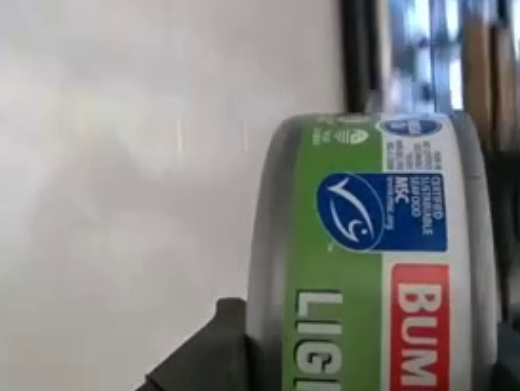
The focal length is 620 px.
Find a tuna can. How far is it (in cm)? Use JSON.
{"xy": [372, 283], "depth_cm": 8.3}
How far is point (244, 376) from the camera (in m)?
0.083
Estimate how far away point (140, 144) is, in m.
0.263
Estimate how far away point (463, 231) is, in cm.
8.5
